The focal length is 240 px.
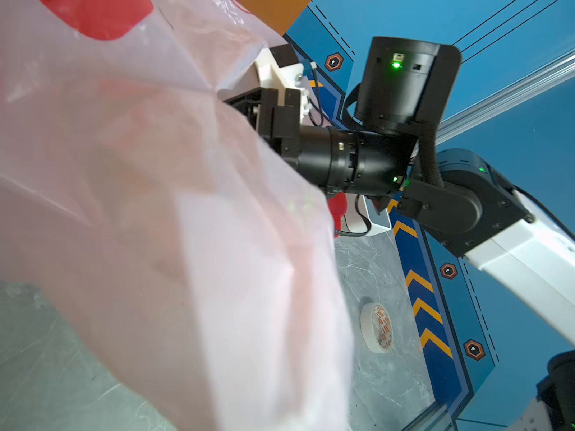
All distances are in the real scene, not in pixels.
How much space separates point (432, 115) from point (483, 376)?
755 mm

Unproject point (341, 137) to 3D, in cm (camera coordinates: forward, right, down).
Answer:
(20.4, 4.6, -6.2)

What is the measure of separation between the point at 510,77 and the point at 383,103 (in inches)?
30.20

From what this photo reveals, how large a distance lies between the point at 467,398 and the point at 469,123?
0.740 metres

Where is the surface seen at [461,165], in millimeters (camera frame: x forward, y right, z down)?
(181, 132, -36)

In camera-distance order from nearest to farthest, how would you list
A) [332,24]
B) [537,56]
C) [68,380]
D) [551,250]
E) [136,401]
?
[551,250]
[68,380]
[136,401]
[332,24]
[537,56]

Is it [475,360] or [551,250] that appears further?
[475,360]

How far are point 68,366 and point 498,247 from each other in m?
0.355

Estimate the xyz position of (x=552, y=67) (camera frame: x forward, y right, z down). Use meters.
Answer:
(0.617, 0.688, -0.358)

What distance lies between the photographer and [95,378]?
212mm

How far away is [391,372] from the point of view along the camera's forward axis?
1.760 feet

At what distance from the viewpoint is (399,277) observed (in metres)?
0.721

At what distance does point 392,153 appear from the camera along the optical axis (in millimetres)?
201

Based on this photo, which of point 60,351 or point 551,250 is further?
point 60,351

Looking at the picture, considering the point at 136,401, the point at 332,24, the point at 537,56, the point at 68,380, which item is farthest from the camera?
the point at 537,56

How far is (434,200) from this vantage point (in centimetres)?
18.0

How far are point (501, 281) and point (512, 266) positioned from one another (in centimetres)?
1.6

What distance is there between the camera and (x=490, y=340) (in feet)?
2.081

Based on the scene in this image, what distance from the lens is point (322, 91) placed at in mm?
656

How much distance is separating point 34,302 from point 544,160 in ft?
3.307

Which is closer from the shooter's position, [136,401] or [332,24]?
[136,401]

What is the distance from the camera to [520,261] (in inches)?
7.14

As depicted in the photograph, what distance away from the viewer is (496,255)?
0.187 meters
